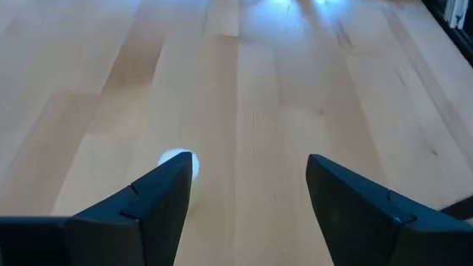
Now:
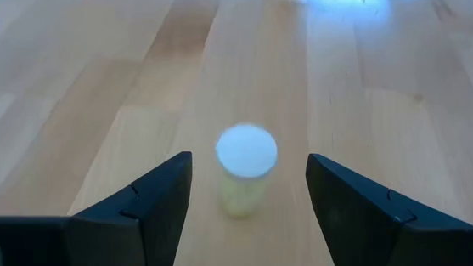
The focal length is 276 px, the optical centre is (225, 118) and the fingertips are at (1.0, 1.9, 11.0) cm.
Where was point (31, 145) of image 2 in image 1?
[8, 173]
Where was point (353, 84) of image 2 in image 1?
[272, 104]
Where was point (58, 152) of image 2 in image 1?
[31, 177]
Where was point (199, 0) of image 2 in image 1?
[147, 37]
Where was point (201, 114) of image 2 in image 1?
[150, 138]
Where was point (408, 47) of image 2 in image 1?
[315, 71]
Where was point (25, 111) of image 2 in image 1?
out of view
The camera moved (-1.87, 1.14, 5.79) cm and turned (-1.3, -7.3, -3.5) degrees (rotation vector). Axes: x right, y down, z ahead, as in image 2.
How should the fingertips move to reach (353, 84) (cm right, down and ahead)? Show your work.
Match in image 1: (272, 104)
Lens distortion: small
Corrected for the turn = (272, 104) rotated by (1.3, 7.3, 3.5) degrees = (310, 101)
Disparity in x = 310 - 353 = -43 px
Pixels from centre = 310 - 225 = 85 px
Depth = (focal length · move right - pixels from centre · move ahead) / disparity = (276 · (-1.87) - 85 · 5.79) / (-43) = (-516.12 - 492.15) / (-43) = -1008.27 / (-43) = 23.4 cm
Right of the camera = (x - centre x) · depth / focal length = (353 - 225) · 23.4 / 276 = 10.9 cm
Down from the camera = (y - centre y) · depth / focal length = (84 - 118) · 23.4 / 276 = -2.9 cm
Offset = (right, down, depth) - fingertips = (10.9, -2.9, 23.4) - (1.0, 1.9, 11.0) = (9.9, -4.8, 12.4) cm
Is that point where the fingertips would close? no
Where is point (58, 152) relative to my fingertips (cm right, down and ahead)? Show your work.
Match in image 1: (31, 177)
Lens distortion: small
Corrected for the turn = (31, 177) rotated by (1.3, 7.3, 3.5) degrees = (77, 156)
Disparity in x = 77 - 58 = 19 px
Pixels from centre = 77 - 225 = -148 px
Depth = (focal length · move right - pixels from centre · move ahead) / disparity = (276 · (-1.87) - (-148) · 5.79) / 19 = (-516.12 - (-856.92)) / 19 = 340.8 / 19 = 17.9 cm
Right of the camera ≈ -11.0 cm
Down from the camera ≈ 2.2 cm
Offset = (right, down, depth) - fingertips = (-11.0, 2.2, 17.9) - (1.0, 1.9, 11.0) = (-12.0, 0.3, 6.9) cm
Is that point where the fingertips would close? no
